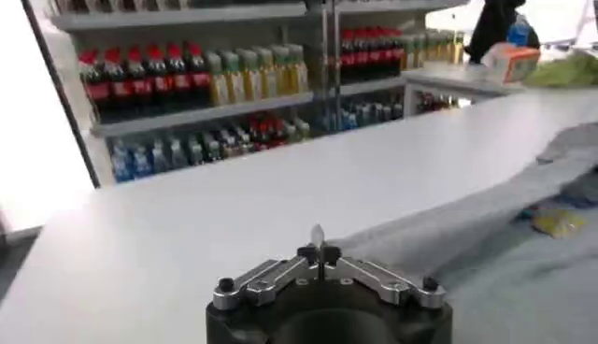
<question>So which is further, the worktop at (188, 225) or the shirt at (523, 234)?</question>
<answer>It would be the worktop.</answer>
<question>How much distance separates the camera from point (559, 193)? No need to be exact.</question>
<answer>Roughly 383mm.</answer>
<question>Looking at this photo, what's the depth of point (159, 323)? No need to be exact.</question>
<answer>I'd say 251mm.</answer>
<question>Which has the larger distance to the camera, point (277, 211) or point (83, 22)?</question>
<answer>Point (83, 22) is deeper.</answer>
